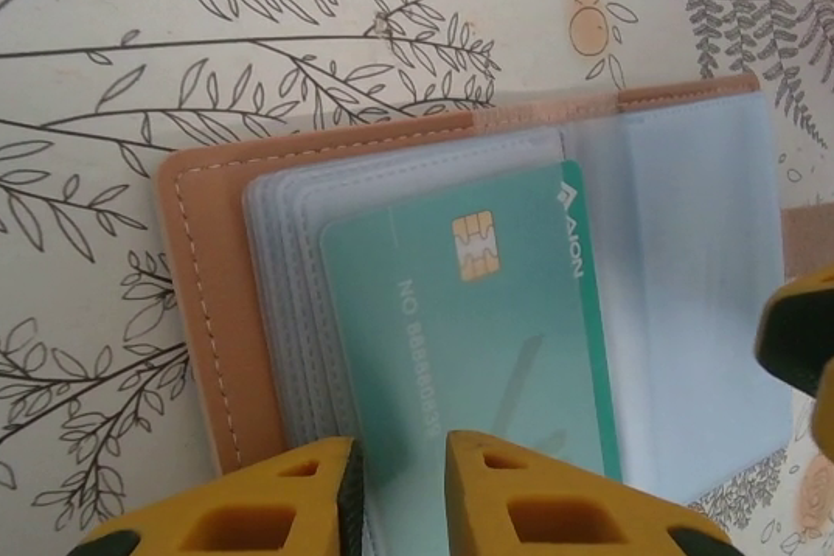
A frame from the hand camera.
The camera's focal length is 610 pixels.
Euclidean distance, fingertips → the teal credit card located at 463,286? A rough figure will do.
3 cm

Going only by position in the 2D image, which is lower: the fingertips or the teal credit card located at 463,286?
the fingertips

